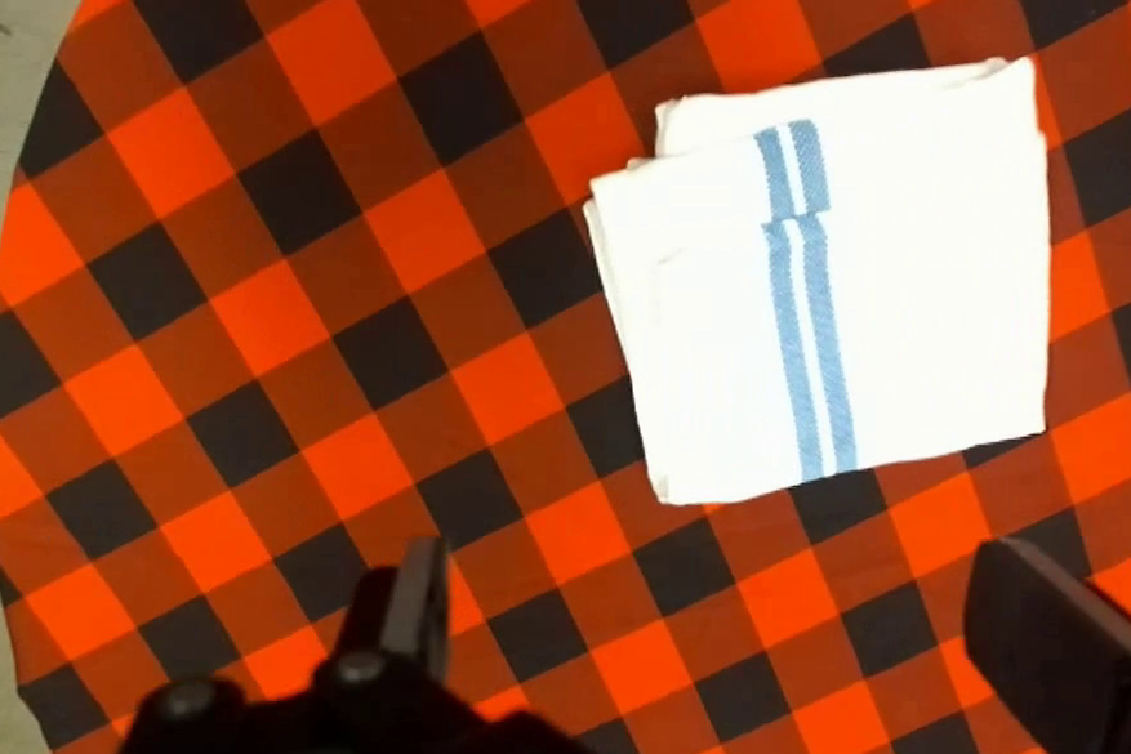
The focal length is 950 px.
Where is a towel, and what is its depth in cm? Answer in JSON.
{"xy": [826, 253], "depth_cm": 38.3}
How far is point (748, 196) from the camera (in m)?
0.374
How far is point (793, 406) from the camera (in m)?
0.401
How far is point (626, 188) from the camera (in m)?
0.373
